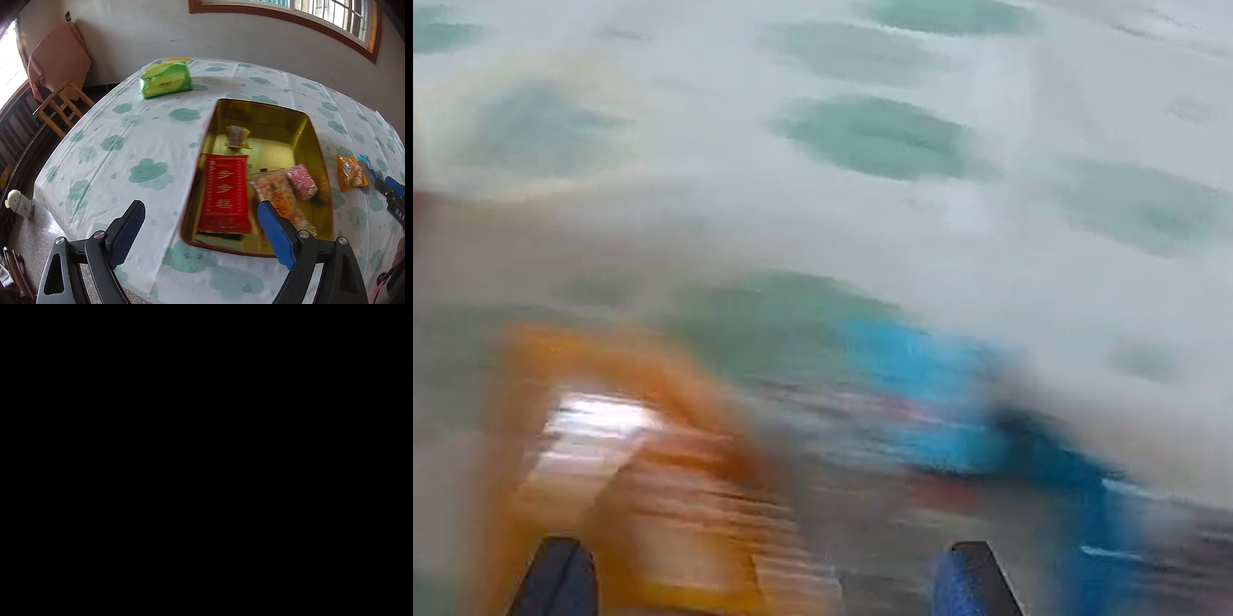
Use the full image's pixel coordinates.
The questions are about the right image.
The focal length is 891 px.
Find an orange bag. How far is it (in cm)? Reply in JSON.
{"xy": [643, 479], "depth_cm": 16.7}
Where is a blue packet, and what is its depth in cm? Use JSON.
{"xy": [1118, 507], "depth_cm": 17.8}
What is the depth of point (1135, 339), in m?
0.228
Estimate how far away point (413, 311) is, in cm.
23.3
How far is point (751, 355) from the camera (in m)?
0.224
